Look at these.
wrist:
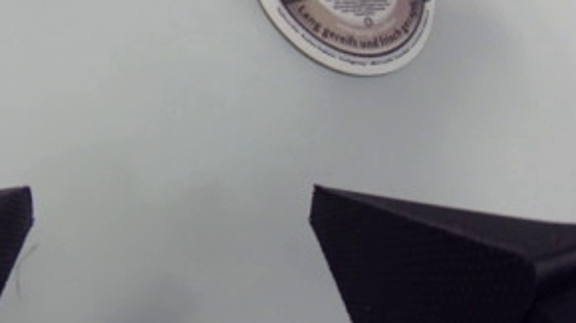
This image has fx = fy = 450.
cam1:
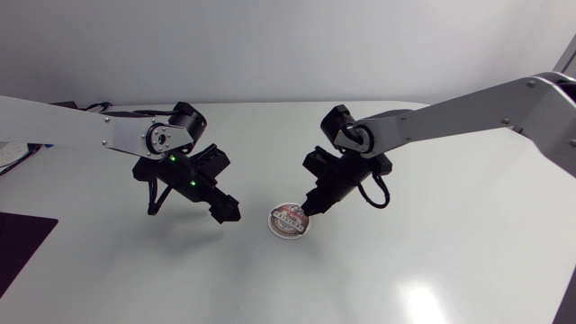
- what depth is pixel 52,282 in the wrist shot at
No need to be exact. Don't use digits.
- Fourteen centimetres
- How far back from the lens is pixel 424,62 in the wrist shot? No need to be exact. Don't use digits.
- Twenty-one centimetres
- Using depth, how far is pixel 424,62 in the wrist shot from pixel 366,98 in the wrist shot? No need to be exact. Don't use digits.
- Four centimetres
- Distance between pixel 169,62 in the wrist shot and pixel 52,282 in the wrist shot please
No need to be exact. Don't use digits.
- Nine centimetres
